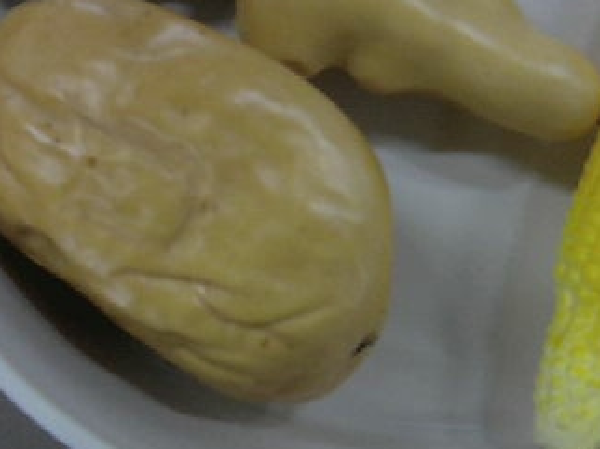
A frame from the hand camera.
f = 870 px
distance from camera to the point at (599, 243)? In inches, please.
It's 6.7 inches away.
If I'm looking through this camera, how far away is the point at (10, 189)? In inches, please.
It's 5.5 inches away.
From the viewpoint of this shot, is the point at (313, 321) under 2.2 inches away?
nope
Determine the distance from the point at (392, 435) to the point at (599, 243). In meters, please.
Around 0.061 meters.
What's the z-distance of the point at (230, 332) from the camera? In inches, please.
Close to 5.5 inches.
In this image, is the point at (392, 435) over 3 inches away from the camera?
yep
